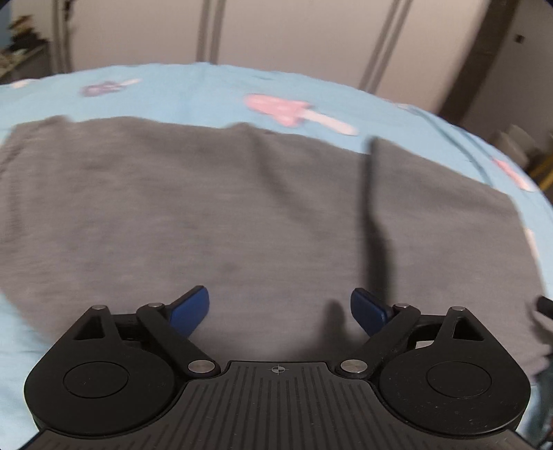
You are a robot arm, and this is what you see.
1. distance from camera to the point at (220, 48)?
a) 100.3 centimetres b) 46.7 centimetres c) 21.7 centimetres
a
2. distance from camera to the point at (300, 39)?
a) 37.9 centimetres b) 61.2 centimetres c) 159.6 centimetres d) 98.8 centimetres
d
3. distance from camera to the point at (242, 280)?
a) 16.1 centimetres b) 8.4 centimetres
a
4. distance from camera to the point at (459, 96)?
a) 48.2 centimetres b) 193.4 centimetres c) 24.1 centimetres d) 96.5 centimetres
b
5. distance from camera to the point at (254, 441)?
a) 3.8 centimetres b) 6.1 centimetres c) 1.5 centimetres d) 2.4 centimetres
a
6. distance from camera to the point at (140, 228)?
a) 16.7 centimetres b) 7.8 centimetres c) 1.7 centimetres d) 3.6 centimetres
a
